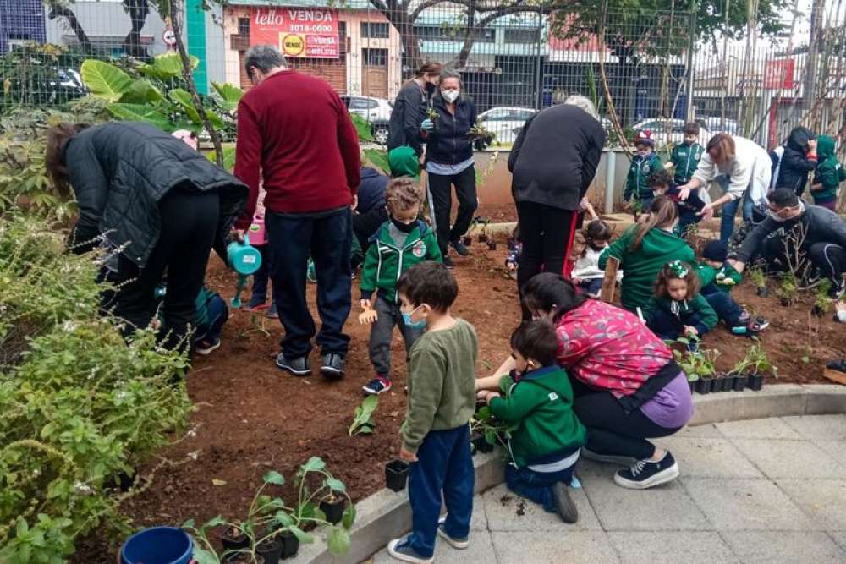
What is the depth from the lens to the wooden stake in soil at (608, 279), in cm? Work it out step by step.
Edge pixels: (613, 257), (607, 301)
True span parallel to the image plane ≈ 35.1 cm
Apparent span = √((613 - 607)² + (301 - 257)²) = 44 px
Focal length ≈ 790 px
Distance = focal length · true span / apparent span = 790 · 35.1 / 44 = 630.2 cm
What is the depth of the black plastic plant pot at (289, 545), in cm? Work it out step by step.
Edge pixels: (289, 531), (289, 558)
True span parallel to the image plane ≈ 10.7 cm
Apparent span = 558 - 531 = 27 px
Distance = focal length · true span / apparent span = 790 · 10.7 / 27 = 313.1 cm
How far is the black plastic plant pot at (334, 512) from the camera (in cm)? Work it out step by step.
Edge pixels: (335, 497), (335, 524)
True span parallel to the image plane ≈ 11.8 cm
Apparent span = 524 - 497 = 27 px
Distance = focal length · true span / apparent span = 790 · 11.8 / 27 = 345.3 cm
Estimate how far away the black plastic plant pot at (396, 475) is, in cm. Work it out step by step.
Edge pixels: (396, 459), (396, 492)
True span parallel to the image plane ≈ 15.4 cm
Apparent span = 492 - 459 = 33 px
Distance = focal length · true span / apparent span = 790 · 15.4 / 33 = 368.7 cm
